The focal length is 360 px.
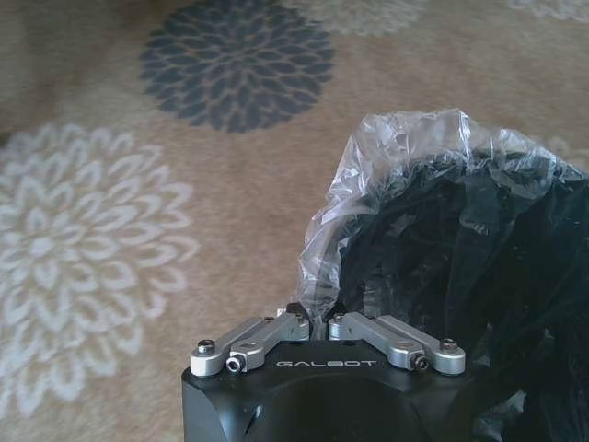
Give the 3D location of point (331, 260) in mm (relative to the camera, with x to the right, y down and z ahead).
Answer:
(17, 16, 173)

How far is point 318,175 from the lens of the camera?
23.23 inches

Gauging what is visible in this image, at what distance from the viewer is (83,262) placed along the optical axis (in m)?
0.515

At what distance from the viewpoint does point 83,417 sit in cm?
43.4

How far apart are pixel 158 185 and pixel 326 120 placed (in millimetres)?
304

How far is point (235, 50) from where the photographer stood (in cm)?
70.2

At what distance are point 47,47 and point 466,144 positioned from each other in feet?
2.643

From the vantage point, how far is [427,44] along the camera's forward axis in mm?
729

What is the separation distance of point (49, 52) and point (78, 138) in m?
0.225

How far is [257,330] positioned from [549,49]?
2.912 feet

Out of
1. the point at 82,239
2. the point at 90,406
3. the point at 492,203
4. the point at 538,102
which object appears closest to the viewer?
the point at 492,203

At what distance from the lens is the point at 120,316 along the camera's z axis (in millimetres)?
485

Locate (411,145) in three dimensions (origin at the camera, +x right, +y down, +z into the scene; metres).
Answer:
(0.061, -0.042, 0.190)

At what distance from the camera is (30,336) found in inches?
18.52

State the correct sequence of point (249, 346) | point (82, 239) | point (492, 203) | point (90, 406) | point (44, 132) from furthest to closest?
point (44, 132) → point (82, 239) → point (90, 406) → point (492, 203) → point (249, 346)

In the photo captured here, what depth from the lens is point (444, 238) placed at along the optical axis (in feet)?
0.736

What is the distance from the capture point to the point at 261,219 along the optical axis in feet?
1.815

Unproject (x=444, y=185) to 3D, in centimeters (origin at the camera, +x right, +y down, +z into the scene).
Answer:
(8.4, -2.3, 20.4)

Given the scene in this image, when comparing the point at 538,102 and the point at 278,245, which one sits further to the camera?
the point at 538,102

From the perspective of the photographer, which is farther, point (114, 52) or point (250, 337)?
point (114, 52)

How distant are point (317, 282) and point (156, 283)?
1.305 feet

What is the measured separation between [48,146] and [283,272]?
44.4 centimetres

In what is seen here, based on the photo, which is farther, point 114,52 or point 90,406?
point 114,52
